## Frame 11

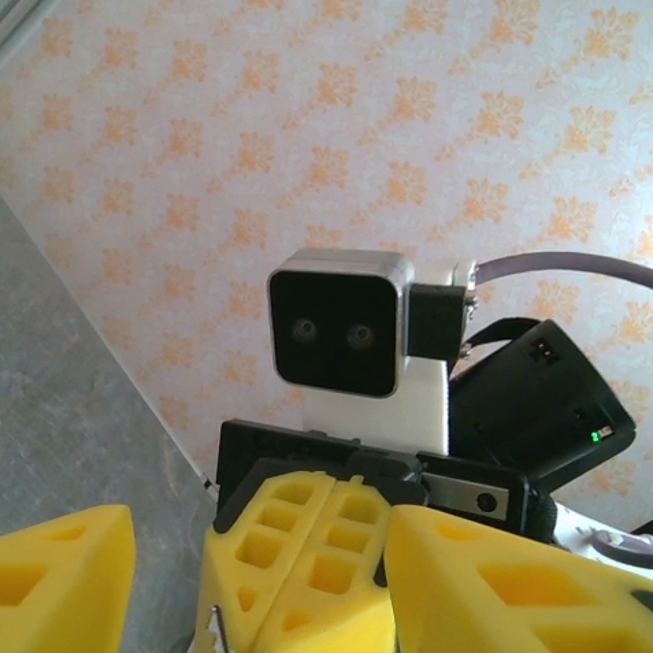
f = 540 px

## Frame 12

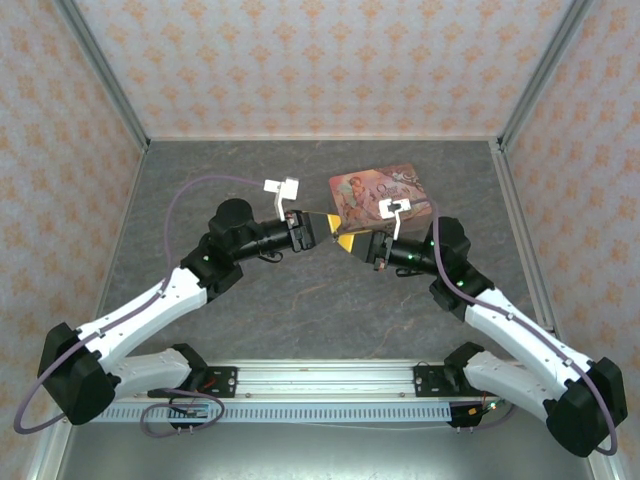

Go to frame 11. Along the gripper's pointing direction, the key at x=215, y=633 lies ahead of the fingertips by 0.6 cm.
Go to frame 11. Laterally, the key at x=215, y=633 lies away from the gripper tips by 0.9 cm left.
